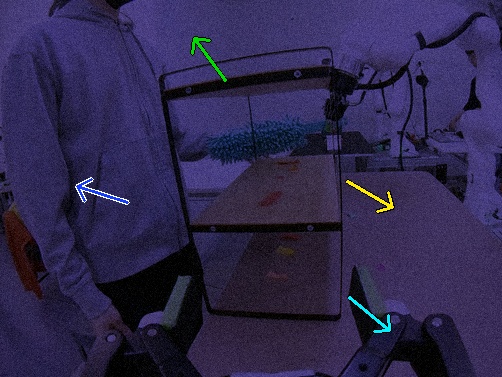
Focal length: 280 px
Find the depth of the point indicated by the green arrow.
2345 millimeters
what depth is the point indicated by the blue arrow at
440 millimeters
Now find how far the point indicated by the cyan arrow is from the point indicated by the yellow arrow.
721 millimeters
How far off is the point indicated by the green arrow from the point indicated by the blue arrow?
2395 millimeters
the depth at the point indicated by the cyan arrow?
83 millimeters
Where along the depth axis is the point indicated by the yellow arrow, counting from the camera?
718 millimeters
